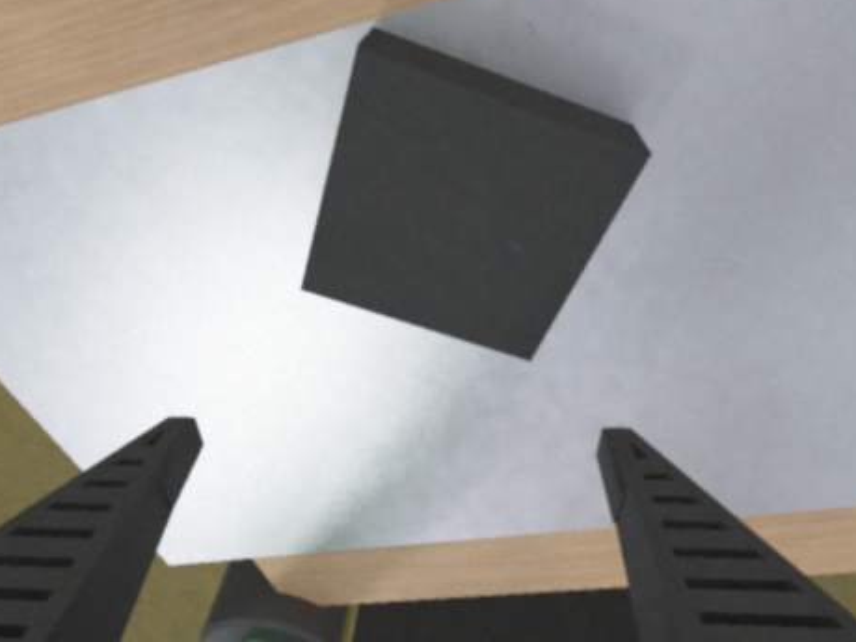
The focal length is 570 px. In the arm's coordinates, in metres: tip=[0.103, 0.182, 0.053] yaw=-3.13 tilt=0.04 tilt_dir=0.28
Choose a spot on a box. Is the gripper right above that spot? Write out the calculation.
Box: pixel (464, 196)
Where the gripper would land: (429, 241)
Gap right in the picture ≈ 0.010 m
Gap up in the picture ≈ 0.015 m
Picture right, in the arm's axes = (cos(yaw), sin(yaw)) = (cos(-3.13), sin(-3.13)) = (-1.000, -0.012)
Picture up, in the arm's axes = (-sin(yaw), cos(yaw)) = (0.012, -1.000)
Move = gap right · picture right + gap up · picture up = 0.010 · (-1.000, -0.012) + 0.015 · (0.012, -1.000) = (-0.010, -0.015) m
Goal = tip + move = (0.103, 0.182) + (-0.010, -0.015) = (0.093, 0.167) m
Length of the move = √((-0.010)² + (-0.015)²) = 0.018 m
Lined up (within 0.02 m)? 0.018 < 0.02, so yes
